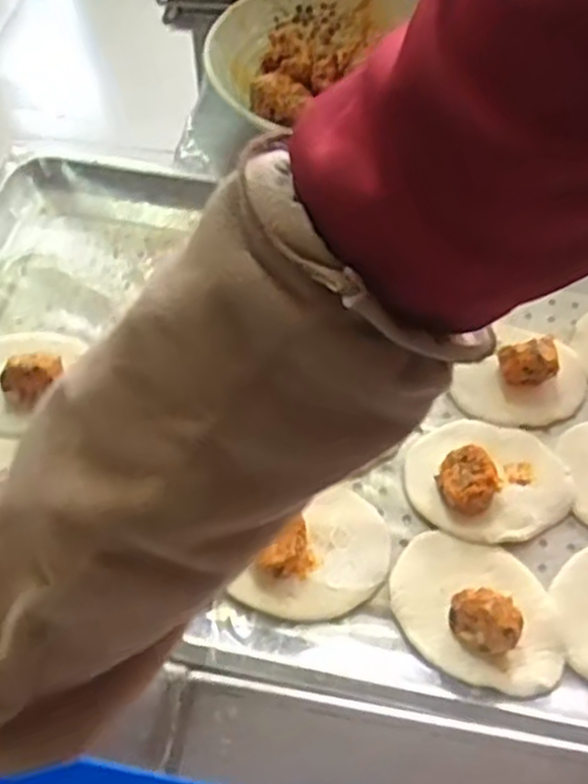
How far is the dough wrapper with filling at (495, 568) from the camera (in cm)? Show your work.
Edge pixels: (391, 609), (555, 610)
Physical size ~ 9.6 cm
Size in pixels = sqrt((555 - 391)**2 + (610 - 609)**2) = 164 px
Focal length ~ 790 px
Distance from the camera = focal length * physical size / size in pixels = 790 * 9.6 / 164 = 46.2 cm
